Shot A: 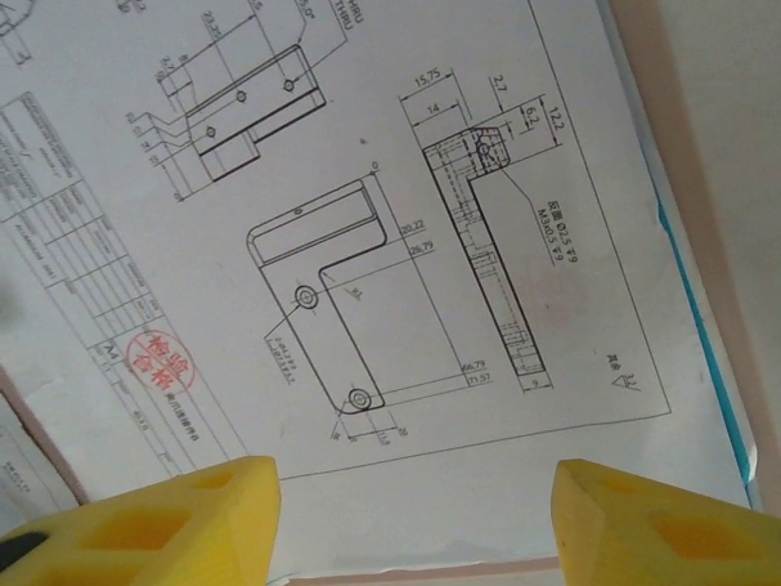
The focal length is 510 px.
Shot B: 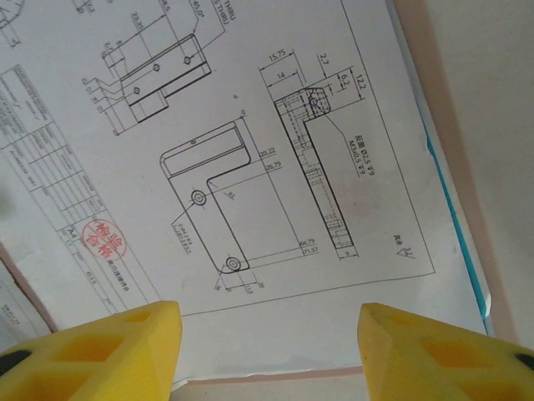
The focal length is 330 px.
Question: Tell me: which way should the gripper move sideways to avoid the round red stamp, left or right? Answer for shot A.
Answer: Right

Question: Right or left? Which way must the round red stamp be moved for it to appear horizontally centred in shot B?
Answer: Right

